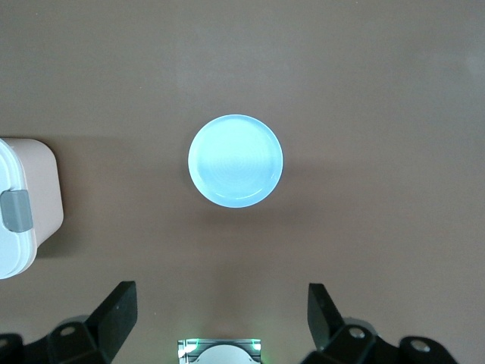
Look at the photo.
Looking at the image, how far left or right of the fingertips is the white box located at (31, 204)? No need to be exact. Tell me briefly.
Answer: Something like 33 centimetres left.
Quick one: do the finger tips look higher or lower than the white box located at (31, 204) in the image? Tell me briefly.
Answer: The finger tips are lower in the image.
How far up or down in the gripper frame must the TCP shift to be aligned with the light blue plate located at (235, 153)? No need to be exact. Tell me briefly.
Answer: Move 7 centimetres up.
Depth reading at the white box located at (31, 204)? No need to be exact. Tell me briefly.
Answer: I'd estimate 46 centimetres.
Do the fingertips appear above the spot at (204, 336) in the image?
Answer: Yes.
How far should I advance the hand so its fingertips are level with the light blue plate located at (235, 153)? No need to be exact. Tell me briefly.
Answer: Approx. 43 centimetres.
